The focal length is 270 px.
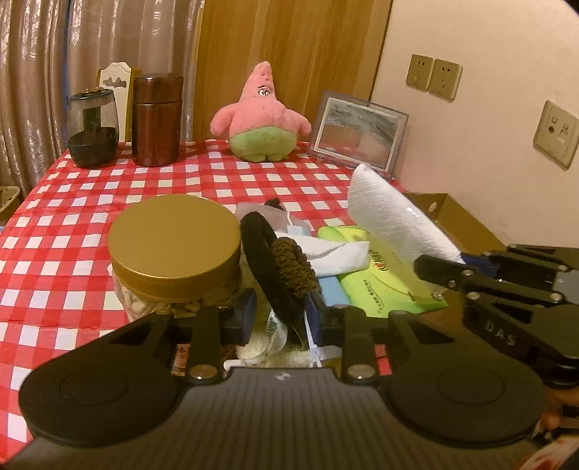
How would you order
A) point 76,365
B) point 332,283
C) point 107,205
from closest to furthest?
point 76,365
point 332,283
point 107,205

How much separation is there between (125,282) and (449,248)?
0.215m

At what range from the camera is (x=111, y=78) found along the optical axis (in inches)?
34.88

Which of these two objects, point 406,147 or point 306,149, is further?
point 306,149

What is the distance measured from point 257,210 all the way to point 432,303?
218 millimetres

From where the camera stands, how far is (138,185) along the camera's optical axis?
0.455 meters

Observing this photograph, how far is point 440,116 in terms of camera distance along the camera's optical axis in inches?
19.54

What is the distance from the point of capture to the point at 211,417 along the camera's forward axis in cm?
4.5

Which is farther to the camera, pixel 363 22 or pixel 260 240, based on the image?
pixel 363 22

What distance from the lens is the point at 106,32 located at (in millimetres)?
913

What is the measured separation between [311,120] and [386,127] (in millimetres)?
228

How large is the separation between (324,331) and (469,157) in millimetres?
531

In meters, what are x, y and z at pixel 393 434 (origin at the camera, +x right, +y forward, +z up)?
(0.022, 0.038, -0.040)

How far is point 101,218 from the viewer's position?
0.359 m

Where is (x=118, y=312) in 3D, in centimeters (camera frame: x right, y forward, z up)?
(-17.8, 24.5, -9.1)

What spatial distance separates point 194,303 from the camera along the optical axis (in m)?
0.155

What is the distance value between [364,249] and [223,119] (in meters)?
0.446

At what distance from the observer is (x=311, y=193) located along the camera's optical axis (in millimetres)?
518

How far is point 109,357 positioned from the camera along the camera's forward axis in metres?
0.058

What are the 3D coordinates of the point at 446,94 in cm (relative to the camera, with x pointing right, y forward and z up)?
(36.1, 46.3, 29.7)

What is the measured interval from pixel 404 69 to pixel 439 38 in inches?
5.90

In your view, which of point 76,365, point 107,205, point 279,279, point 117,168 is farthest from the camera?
point 117,168

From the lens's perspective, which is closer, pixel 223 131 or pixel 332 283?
pixel 332 283
